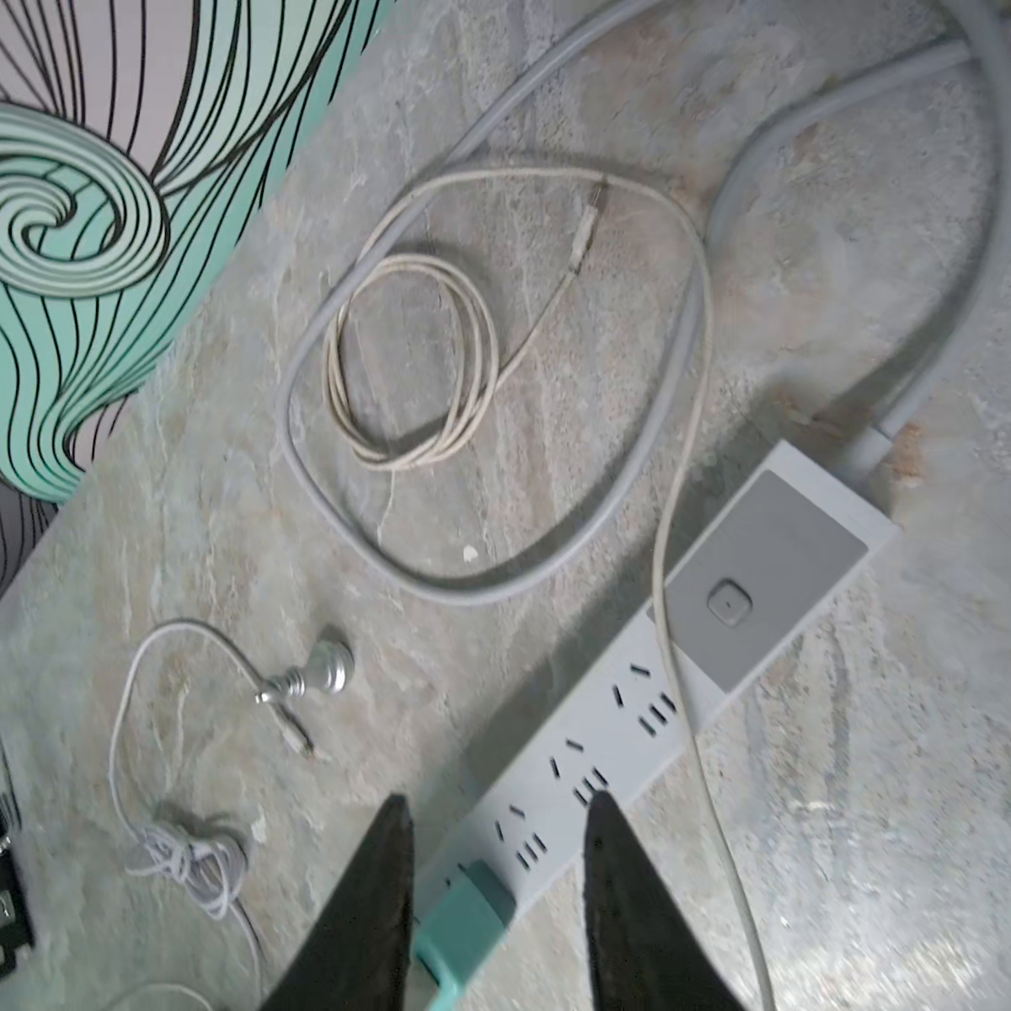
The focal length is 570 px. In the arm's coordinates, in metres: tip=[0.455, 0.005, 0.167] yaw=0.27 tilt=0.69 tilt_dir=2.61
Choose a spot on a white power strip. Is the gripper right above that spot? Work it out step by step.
White power strip: at (793, 535)
Spot straight below the gripper: (665, 651)
Offset right in the picture ≈ 0.040 m
Offset up in the picture ≈ 0.041 m
Picture right, in the arm's axes = (cos(yaw), sin(yaw)) = (cos(0.27), sin(0.27)) = (0.964, 0.267)
Picture up, in the arm's axes = (-sin(yaw), cos(yaw)) = (-0.267, 0.964)
Move = offset right * picture right + offset up * picture up = 0.040 * (0.964, 0.267) + 0.041 * (-0.267, 0.964) = (0.028, 0.050) m
Target = tip + move = (0.455, 0.005) + (0.028, 0.050) = (0.483, 0.055) m
Distance to move = sqrt(0.028^2 + 0.050^2) = 0.057 m
Lined up (within 0.02 m)? 0.057 >= 0.02, so no
